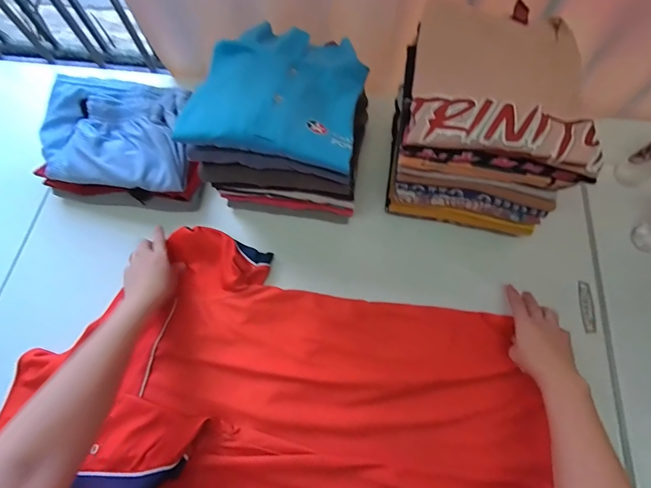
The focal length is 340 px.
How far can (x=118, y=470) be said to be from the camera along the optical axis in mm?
428

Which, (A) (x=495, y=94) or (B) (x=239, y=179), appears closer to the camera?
(B) (x=239, y=179)

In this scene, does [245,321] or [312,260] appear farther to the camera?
[312,260]

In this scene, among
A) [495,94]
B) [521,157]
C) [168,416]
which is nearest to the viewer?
[521,157]

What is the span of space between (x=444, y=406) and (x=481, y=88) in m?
0.469

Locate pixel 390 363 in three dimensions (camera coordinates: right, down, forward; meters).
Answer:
(0.094, 0.171, 0.490)

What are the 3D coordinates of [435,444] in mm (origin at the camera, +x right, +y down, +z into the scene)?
(144, 263, 449)

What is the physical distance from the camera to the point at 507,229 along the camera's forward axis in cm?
50.2

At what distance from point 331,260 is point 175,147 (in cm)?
30.0

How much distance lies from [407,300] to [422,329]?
63 millimetres

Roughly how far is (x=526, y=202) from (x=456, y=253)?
134mm

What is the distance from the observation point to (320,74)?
17.98 inches

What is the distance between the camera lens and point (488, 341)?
0.488 meters

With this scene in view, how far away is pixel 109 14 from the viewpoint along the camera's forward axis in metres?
0.705

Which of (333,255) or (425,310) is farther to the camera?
(333,255)

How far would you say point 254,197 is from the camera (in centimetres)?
52.2

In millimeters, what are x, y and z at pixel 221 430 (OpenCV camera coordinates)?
(-135, 242, 443)

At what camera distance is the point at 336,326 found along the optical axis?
505mm

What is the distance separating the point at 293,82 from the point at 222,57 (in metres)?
0.110

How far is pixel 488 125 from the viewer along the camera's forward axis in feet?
1.173

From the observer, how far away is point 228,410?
0.463 m

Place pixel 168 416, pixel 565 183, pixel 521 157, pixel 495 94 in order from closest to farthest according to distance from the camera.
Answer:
pixel 521 157 < pixel 565 183 < pixel 168 416 < pixel 495 94

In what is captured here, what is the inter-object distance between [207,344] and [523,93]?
585mm
